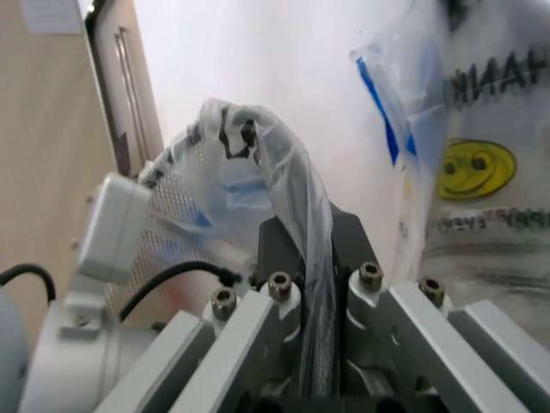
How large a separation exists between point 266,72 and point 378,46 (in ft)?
0.988

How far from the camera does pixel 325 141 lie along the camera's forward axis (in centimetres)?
52.1

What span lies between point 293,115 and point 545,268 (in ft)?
1.357

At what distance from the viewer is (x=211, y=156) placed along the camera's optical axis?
0.148 meters

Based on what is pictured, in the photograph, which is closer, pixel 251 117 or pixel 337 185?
pixel 251 117

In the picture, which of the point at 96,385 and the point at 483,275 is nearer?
the point at 96,385

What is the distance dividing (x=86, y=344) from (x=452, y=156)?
1.440ft

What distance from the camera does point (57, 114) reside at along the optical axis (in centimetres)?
170.1

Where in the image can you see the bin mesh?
[186,228]

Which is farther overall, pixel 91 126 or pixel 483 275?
pixel 91 126

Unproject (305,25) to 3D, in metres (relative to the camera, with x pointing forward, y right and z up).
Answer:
(0.504, 0.060, 0.248)

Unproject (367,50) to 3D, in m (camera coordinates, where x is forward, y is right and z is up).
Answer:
(0.320, 0.110, 0.136)

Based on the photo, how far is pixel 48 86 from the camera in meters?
1.658

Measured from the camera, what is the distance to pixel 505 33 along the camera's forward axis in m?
0.328

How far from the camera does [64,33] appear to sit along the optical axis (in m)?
1.708

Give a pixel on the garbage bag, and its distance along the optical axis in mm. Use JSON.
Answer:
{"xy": [288, 181], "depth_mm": 116}

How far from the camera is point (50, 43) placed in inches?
65.09

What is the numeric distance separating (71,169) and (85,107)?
322 mm

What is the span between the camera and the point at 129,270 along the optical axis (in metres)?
0.147
